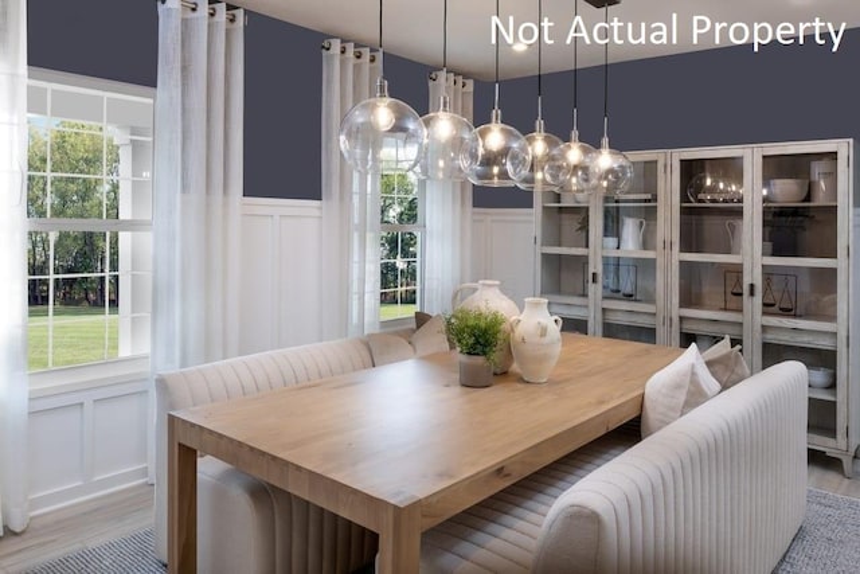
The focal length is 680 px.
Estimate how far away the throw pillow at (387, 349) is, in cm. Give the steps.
Edge pixels: (371, 356), (412, 346)
True size ≈ 21.4 cm
Size in pixels = √((412 - 371)² + (356 - 346)²) = 42 px
Depth = focal length × true size / size in pixels = 680 × 21.4 / 42 = 346.5 cm
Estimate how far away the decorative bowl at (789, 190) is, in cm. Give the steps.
Edge pixels: (765, 190), (808, 190)
True size ≈ 24.9 cm
Size in pixels = 808 - 765 = 43 px
Depth = focal length × true size / size in pixels = 680 × 24.9 / 43 = 393.8 cm
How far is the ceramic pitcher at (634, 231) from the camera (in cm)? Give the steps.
Edge pixels: (633, 217), (633, 250)
True size ≈ 22.1 cm
Size in pixels = 250 - 217 = 33 px
Depth = focal length × true size / size in pixels = 680 × 22.1 / 33 = 455.4 cm
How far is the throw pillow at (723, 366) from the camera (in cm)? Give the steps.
Edge pixels: (716, 342), (740, 382)
True size ≈ 20.2 cm
Size in pixels = √((740 - 716)² + (382 - 342)²) = 47 px
Depth = focal length × true size / size in pixels = 680 × 20.2 / 47 = 292.3 cm
